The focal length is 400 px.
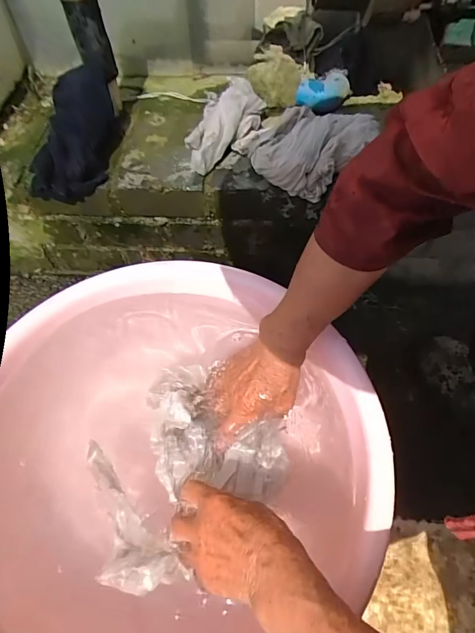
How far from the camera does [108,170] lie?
0.536 metres

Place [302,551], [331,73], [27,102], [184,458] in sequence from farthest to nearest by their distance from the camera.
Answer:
[27,102], [331,73], [184,458], [302,551]

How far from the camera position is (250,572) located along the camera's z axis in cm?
30.8

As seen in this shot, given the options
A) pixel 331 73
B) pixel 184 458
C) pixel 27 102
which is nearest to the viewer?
pixel 184 458

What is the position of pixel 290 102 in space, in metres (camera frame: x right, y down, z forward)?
(0.078, -0.312, 0.587)

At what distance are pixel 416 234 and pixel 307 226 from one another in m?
0.238

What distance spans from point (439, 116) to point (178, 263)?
324 millimetres

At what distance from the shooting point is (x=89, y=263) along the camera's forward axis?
65.8cm

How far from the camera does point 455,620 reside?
1.435 feet

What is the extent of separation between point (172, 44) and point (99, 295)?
1.415 ft

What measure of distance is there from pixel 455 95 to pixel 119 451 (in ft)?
1.600

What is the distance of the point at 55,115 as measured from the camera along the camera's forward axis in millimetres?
508

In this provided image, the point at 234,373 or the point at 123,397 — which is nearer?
the point at 234,373

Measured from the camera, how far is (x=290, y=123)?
46.8cm

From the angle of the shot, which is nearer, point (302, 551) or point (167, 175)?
point (302, 551)

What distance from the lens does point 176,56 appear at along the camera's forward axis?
26.17 inches

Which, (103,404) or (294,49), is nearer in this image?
(103,404)

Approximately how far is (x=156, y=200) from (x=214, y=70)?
0.920 ft

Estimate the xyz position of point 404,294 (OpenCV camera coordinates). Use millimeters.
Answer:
(260, -34, 626)

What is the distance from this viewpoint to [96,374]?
1.672ft

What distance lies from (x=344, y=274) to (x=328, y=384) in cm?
16.8

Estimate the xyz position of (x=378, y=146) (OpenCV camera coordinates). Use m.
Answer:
(0.106, -0.128, 0.302)

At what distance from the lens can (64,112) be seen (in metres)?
0.503
